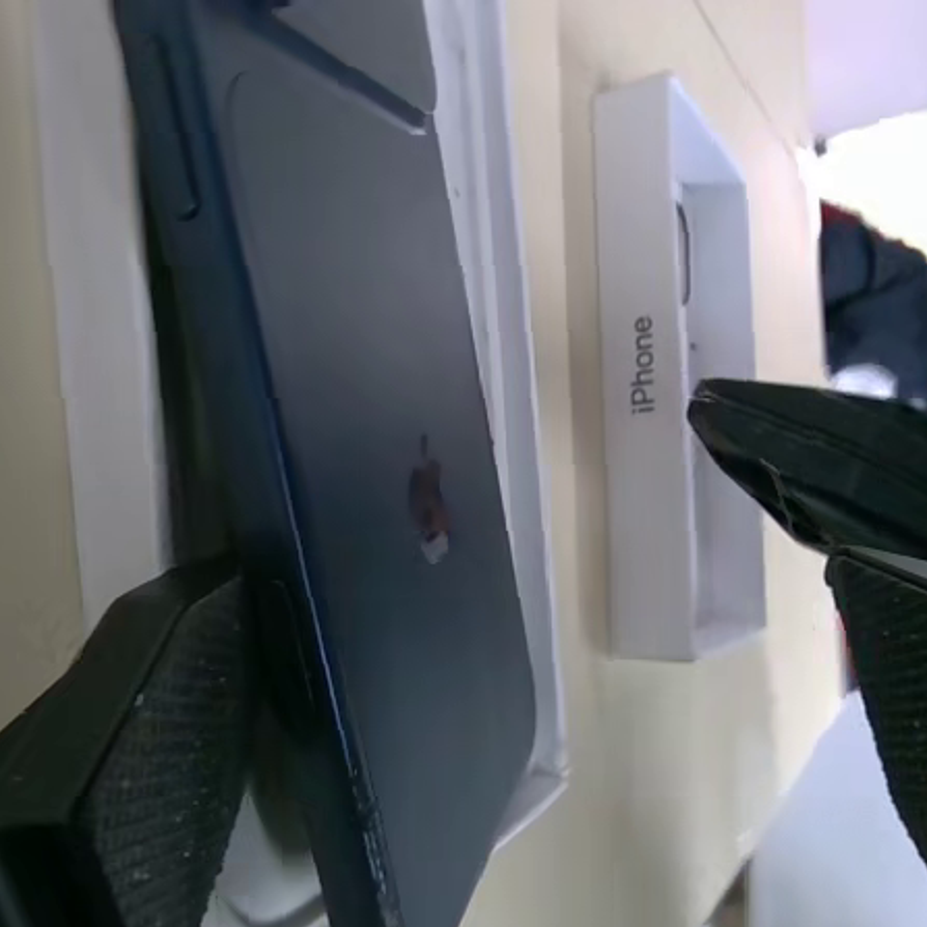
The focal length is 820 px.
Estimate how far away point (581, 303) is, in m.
0.248
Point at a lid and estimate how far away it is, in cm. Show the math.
Pixel: (658, 374)
Endpoints: (668, 75), (690, 659)
Apparent span = √((690 - 668)² + (659 - 75)²) = 584 px
Physical span ≈ 18.2 cm
Depth = focal length · physical span / apparent span = 820 · 18.2 / 584 = 25.6 cm
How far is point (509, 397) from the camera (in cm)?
18.6
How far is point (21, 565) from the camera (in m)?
0.090
